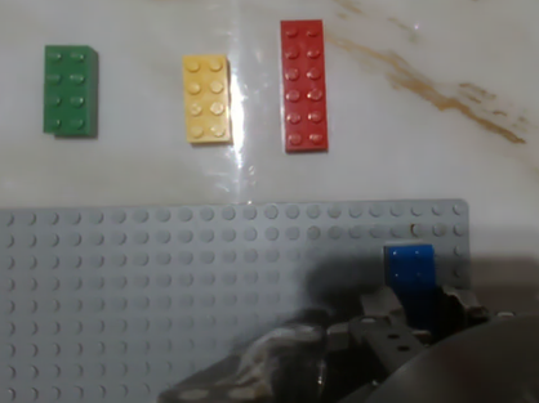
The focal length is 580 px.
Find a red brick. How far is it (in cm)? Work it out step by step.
Location: (304, 66)
Edge pixels: (301, 21), (306, 151)
Size in pixels = sqrt((306 - 301)^2 + (151 - 21)^2) = 130 px
Actual size ≈ 4.8 cm
Depth = focal length * actual size / size in pixels = 580 * 4.8 / 130 = 21.4 cm
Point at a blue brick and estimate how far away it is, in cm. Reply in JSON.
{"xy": [411, 269], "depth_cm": 19.6}
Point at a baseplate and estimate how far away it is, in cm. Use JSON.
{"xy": [87, 287], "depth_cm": 21.4}
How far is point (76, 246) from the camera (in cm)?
21.4
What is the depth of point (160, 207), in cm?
21.6
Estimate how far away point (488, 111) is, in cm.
22.6
